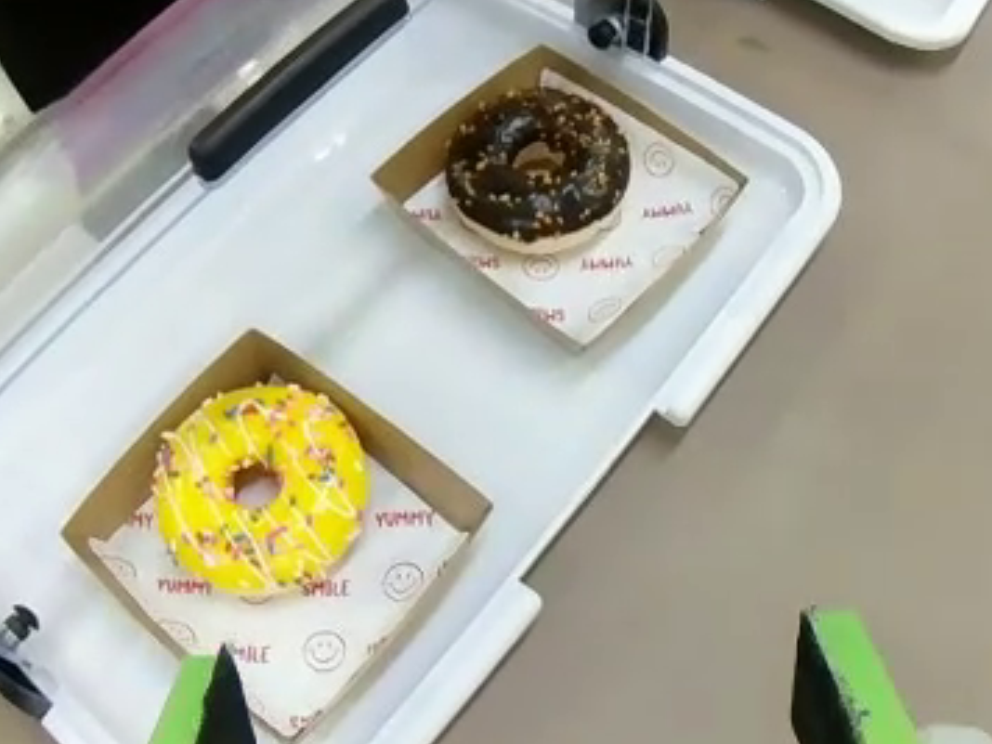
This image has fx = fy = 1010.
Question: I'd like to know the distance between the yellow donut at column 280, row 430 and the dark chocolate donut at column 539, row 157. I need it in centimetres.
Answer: 19.0cm or so.

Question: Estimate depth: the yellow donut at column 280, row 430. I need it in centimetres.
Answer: It's about 42.3cm away.

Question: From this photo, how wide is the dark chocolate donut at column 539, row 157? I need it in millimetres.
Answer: Looks like 90mm.

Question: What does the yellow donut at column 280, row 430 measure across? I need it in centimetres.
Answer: It's about 9.4cm across.

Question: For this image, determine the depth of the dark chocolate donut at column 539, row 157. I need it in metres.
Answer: Roughly 0.501m.

